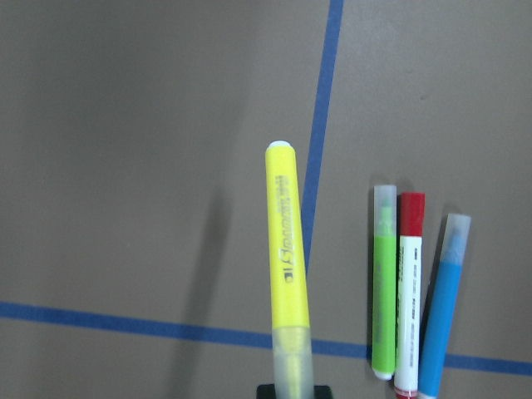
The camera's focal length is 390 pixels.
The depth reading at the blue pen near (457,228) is 10.9 inches.
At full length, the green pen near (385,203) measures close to 5.3 inches.
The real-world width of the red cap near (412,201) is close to 0.6 inches.
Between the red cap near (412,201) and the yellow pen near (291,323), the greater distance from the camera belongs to the red cap.
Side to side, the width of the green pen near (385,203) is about 0.6 inches.
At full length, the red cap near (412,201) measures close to 1.2 inches.
